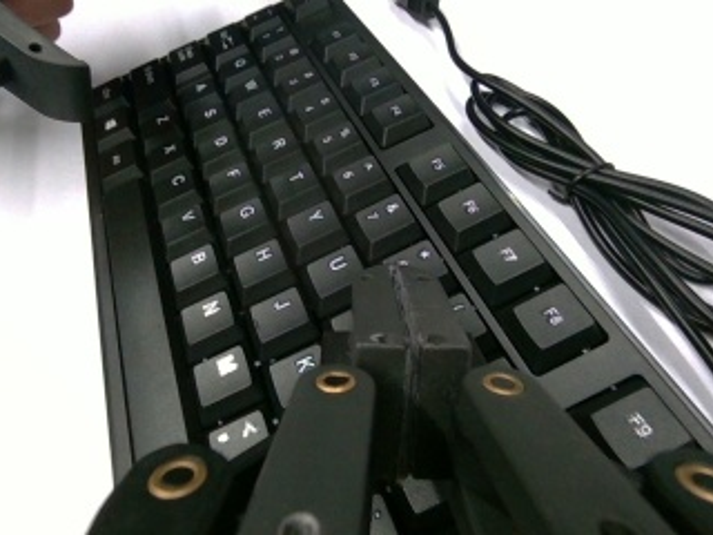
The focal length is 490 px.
(1) what is distance of point [366, 154] to the camera
Answer in a sentence.
Solution: Point [366, 154] has a depth from the camera of 6.1 inches.
(2) Out of point [475, 74] and the keyboard located at [250, 224], which one is the farther away? Answer in a sentence.
Solution: Given point [475, 74] and the keyboard located at [250, 224], the farther one from the lens is point [475, 74].
(3) Less than 6 inches between the lens and point [344, 348]? (yes/no)
Solution: Yes.
(4) Point [32, 90] closer than 2.7 inches to the lens? (yes/no)
Solution: No.
